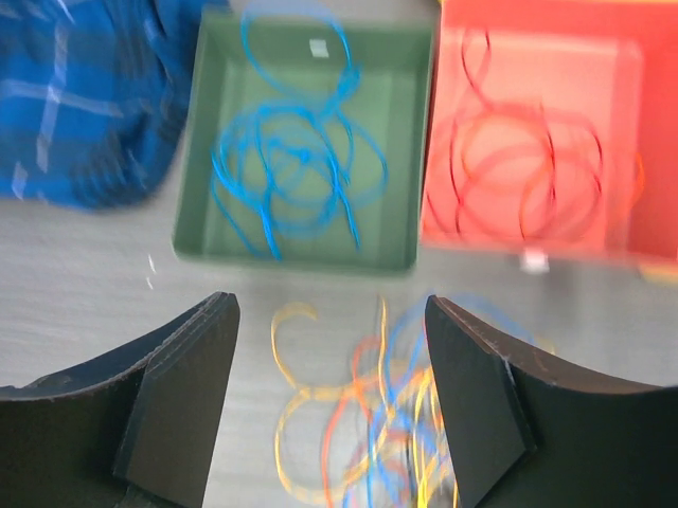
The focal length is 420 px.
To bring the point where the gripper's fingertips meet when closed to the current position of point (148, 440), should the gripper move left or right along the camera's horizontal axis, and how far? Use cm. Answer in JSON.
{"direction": "left", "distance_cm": 3.3}

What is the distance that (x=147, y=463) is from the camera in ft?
0.259

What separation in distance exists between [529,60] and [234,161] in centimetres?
27.3

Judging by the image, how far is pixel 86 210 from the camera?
37.4cm

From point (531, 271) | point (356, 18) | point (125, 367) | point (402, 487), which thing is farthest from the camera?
point (356, 18)

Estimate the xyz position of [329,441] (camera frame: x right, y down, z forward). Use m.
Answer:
(-0.008, 0.151, 0.338)

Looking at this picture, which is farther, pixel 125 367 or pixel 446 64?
pixel 446 64

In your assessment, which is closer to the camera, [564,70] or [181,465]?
[181,465]

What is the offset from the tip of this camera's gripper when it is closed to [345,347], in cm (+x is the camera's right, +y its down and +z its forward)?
(0.8, 5.8, 19.9)

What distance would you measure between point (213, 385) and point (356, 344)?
0.236 m

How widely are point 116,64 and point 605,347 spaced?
490 mm

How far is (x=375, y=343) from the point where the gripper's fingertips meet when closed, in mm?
208

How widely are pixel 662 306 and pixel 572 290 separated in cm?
7.4

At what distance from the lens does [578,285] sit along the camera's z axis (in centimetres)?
34.7

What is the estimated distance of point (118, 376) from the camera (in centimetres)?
7.6

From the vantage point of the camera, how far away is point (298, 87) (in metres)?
0.381

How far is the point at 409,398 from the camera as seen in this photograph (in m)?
0.340

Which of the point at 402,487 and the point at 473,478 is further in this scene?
the point at 402,487

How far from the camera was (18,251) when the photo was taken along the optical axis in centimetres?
37.1

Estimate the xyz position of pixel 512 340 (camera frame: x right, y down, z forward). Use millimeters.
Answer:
(42, 20, 100)

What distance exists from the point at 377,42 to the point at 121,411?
33.9 cm

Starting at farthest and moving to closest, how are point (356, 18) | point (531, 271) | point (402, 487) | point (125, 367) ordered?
point (356, 18), point (531, 271), point (402, 487), point (125, 367)

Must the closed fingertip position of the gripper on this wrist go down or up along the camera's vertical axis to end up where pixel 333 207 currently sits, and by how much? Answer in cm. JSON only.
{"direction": "up", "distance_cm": 6.0}

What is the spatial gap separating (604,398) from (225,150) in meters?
0.365

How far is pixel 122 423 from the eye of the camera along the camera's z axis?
0.070m

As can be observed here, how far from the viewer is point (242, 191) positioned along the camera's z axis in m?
0.367

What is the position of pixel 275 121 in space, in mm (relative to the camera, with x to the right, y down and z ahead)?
(-58, -123, 377)
